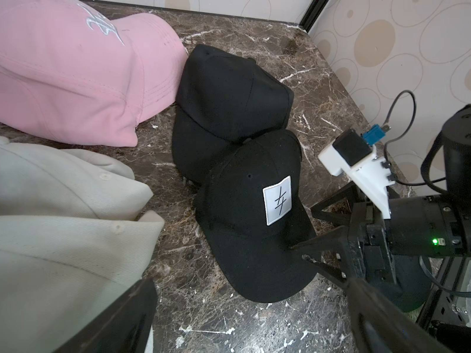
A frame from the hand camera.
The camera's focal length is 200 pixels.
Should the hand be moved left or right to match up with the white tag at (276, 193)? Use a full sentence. For alignment with the white tag at (276, 193), the direction of travel is right.
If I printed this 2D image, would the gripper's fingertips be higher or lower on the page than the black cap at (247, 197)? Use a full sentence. In the 2D image, the gripper's fingertips appear lower than the black cap at (247, 197).
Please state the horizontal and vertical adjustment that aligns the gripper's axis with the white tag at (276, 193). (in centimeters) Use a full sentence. To line the gripper up with the white tag at (276, 193) in its own frame, it should move 3.4 centimeters right and 4.2 centimeters down.
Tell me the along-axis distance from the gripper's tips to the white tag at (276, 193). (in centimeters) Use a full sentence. Only counting the approach direction, the white tag at (276, 193) is forward of the fingertip plane by 15.0 centimeters.
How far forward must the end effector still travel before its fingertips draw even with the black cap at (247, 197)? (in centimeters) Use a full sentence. Looking down the gripper's axis, the fingertips are behind the black cap at (247, 197) by 13.4 centimeters.
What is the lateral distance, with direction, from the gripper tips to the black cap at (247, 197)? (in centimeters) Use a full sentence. Laterally, the black cap at (247, 197) lies away from the gripper tips by 0.3 centimeters left.
